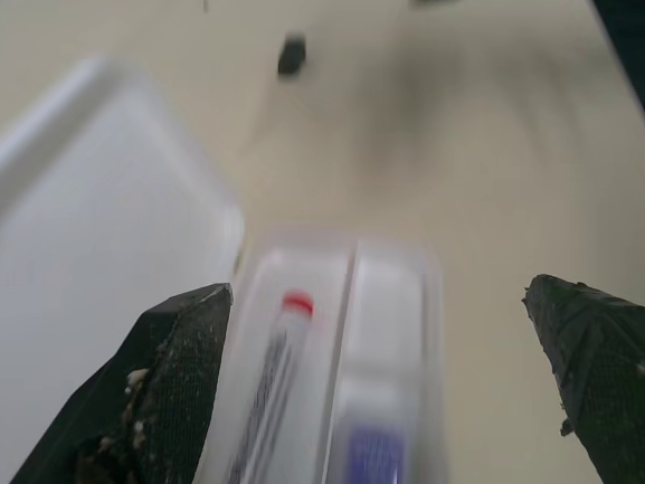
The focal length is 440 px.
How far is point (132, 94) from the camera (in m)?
0.154
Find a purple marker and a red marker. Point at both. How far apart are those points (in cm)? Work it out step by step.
Purple marker: pixel (376, 481), depth ≈ 14.1 cm
Red marker: pixel (269, 362), depth ≈ 16.9 cm
Difference across the image ≈ 5.0 cm
Depth difference = 16.9 − 14.1 = 2.8 cm
Straight-line distance = √(difference across the image² + depth difference²) = √(5.0² + 2.8²) = 5.7 cm
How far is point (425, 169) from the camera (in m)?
0.262
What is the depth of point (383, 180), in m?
0.254
